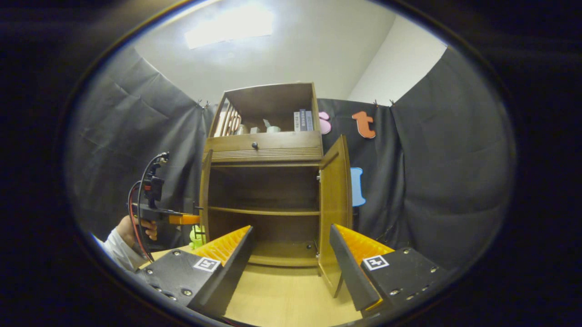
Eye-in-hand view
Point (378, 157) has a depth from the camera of 82.2cm.
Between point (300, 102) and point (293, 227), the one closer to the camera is point (293, 227).
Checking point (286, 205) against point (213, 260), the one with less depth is point (213, 260).
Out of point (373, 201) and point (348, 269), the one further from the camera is point (373, 201).
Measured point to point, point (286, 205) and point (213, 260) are 65.7cm apart.
